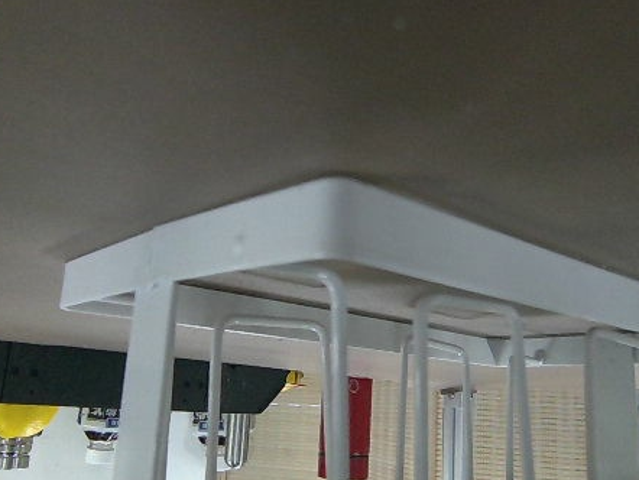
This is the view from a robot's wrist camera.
- camera to the spot at pixel (419, 266) distance pls
Give it in cm. Tell me briefly.
- The spot at pixel (419, 266) sits about 12.4 cm away.
- Where along the depth axis is the spot at pixel (268, 178), counting from the camera? Give it in cm. Tell me briefly.
- Close to 12.2 cm.
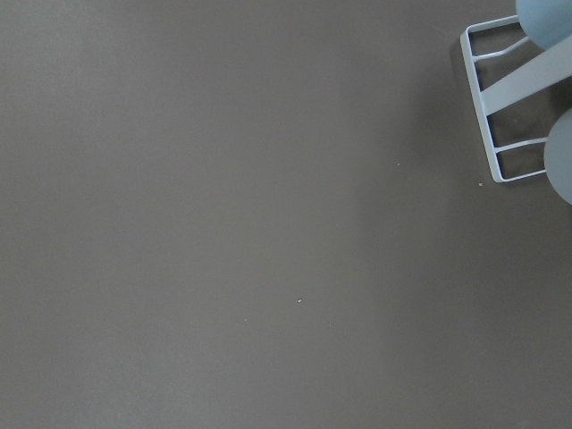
- camera to the spot at pixel (310, 249) distance pls
Give it in cm. Tell me briefly.
- The spot at pixel (310, 249) sits about 36.2 cm away.
- Where along the depth axis is the spot at pixel (222, 303), counting from the camera? Give it in cm. Tell me briefly.
- Close to 36.8 cm.
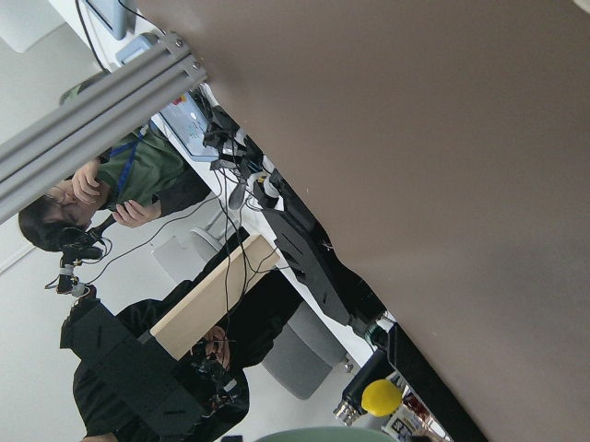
- camera to the spot at pixel (477, 39) distance pls
Give it in cm. Tell me briefly.
- The spot at pixel (477, 39) sits about 27.5 cm away.
- Where along the depth axis is the spot at pixel (351, 215), counting from the camera? Give it in cm. Tell me briefly.
- Close to 55.2 cm.
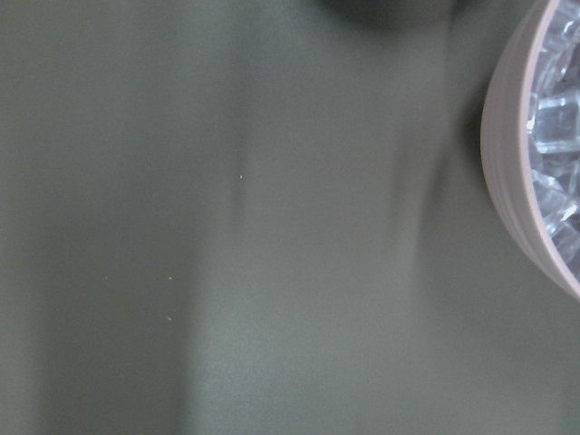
- camera to the spot at pixel (184, 320) distance pls
Give it in cm. Tell me briefly.
- The spot at pixel (184, 320) sits about 25.7 cm away.
- Where along the depth axis is the spot at pixel (175, 363), counting from the camera? Give it in cm. Tell me briefly.
- Close to 25.9 cm.
